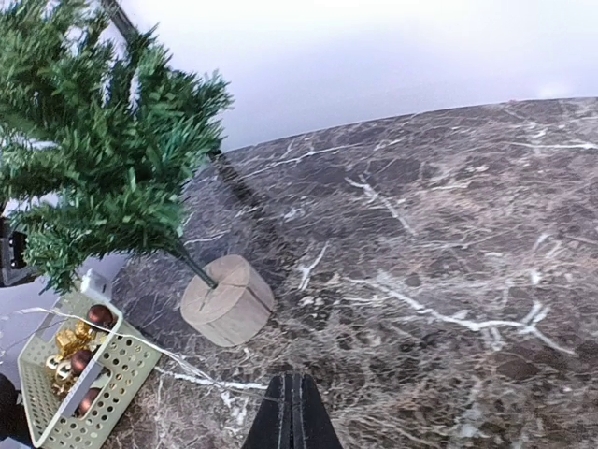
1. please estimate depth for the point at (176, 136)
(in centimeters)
21.8 cm.
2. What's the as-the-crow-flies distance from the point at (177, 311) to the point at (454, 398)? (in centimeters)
36.2 cm.
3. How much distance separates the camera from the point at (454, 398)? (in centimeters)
18.6 cm.
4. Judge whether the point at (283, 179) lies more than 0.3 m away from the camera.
Yes.
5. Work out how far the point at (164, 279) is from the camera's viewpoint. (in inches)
19.7 in.
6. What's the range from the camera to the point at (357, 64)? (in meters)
0.514 m.
